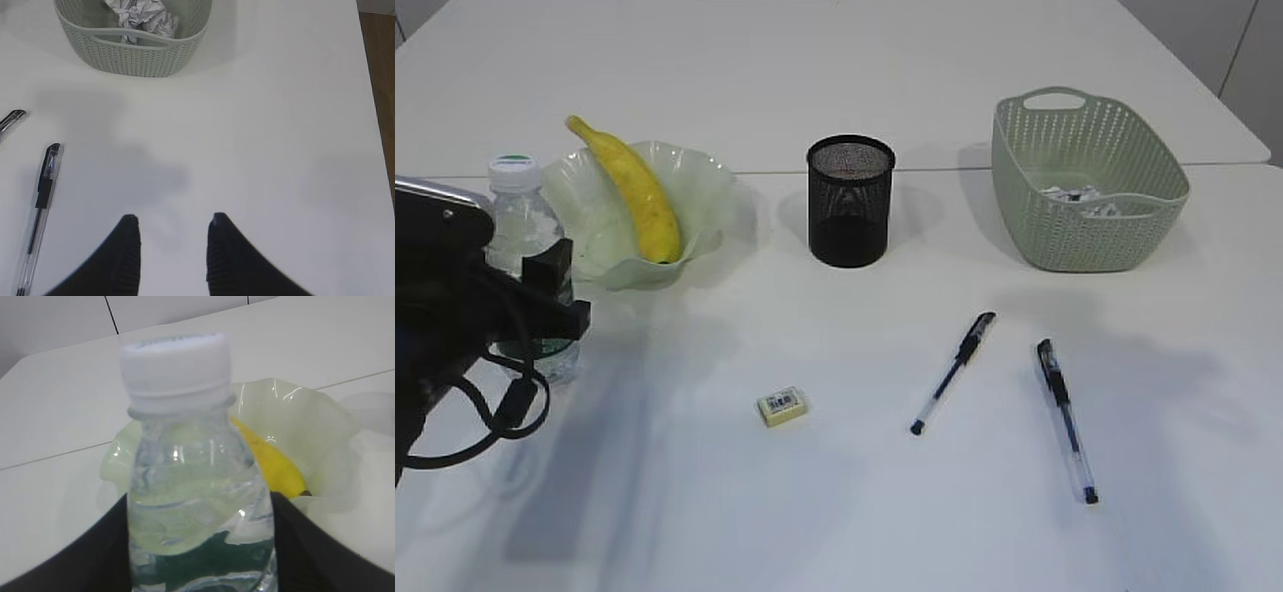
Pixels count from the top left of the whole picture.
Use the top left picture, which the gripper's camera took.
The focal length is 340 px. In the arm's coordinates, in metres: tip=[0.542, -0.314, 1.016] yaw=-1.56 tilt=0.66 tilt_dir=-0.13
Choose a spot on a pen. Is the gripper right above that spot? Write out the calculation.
Pen: pixel (38, 217)
Going straight down, the gripper lands at: (143, 229)
Error right in the picture ≈ -0.103 m
Error up in the picture ≈ 0.012 m
Picture right, in the arm's axes = (cos(yaw), sin(yaw)) = (cos(-1.56), sin(-1.56)) = (0.011, -1.000)
Picture up, in the arm's axes = (-sin(yaw), cos(yaw)) = (1.000, 0.011)
Move = error right · picture right + error up · picture up = -0.103 · (0.011, -1.000) + 0.012 · (1.000, 0.011) = (0.011, 0.103) m
Target = tip + move = (0.542, -0.314) + (0.011, 0.103) = (0.553, -0.211) m
Distance to move = √(0.011² + 0.103²) = 0.104 m
Lined up (within 0.02 m)? 0.104 ≥ 0.02, so no
